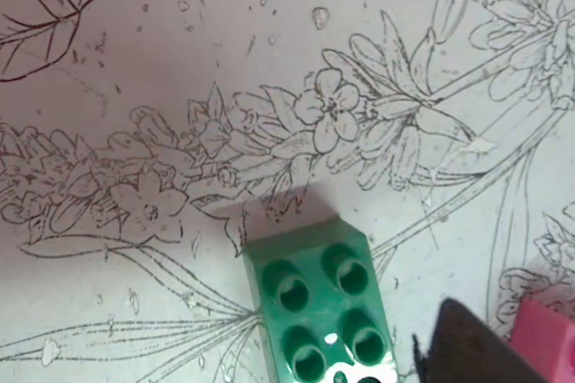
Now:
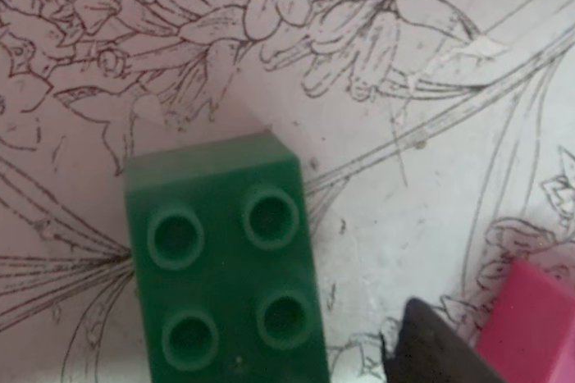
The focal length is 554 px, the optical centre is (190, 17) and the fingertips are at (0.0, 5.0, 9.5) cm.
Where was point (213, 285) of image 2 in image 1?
[322, 327]
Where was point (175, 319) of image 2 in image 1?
[300, 352]
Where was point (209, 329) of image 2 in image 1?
[322, 358]
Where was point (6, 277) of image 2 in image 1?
[165, 337]
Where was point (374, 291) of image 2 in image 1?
[422, 330]
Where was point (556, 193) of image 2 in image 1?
[546, 247]
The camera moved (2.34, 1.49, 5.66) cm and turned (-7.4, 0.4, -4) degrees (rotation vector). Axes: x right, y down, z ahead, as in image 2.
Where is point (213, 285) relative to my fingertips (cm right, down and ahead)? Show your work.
Same point in image 1: (322, 327)
Lens distortion: small
Without the rotation = (322, 327) rotated by (7.4, -0.4, 4) degrees = (292, 246)
Shift in x = 292 - 213 = 79 px
Pixels from centre = 292 - 190 = 102 px
Depth = (focal length × move right - pixels from centre × move ahead) / shift = (554 × 2.34 - 102 × 5.66) / 79 = (1296.36 - 577.32) / 79 = 719.04 / 79 = 9.1 cm
Right of the camera ≈ 0.4 cm
Down from the camera ≈ 4.2 cm
From the fingertips = (right, down, depth) - fingertips = (0.4, 4.2, 9.1) - (0.0, 5.0, 9.5) = (0.4, -0.8, -0.4) cm
Between the fingers? yes
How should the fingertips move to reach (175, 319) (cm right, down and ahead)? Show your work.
Same point in image 1: (300, 352)
Lens distortion: small
Without the rotation = (300, 352) rotated by (7.4, -0.4, 4) degrees = (269, 267)
Shift in x = 269 - 175 = 94 px
Pixels from centre = 269 - 190 = 79 px
Depth = (focal length × move right - pixels from centre × move ahead) / shift = (554 × 2.34 - 79 × 5.66) / 94 = (1296.36 - 447.14) / 94 = 849.22 / 94 = 9.0 cm
Right of the camera ≈ -0.2 cm
Down from the camera ≈ 4.6 cm
From the fingertips = (right, down, depth) - fingertips = (-0.2, 4.6, 9.0) - (0.0, 5.0, 9.5) = (-0.2, -0.4, -0.5) cm
Between the fingers? yes
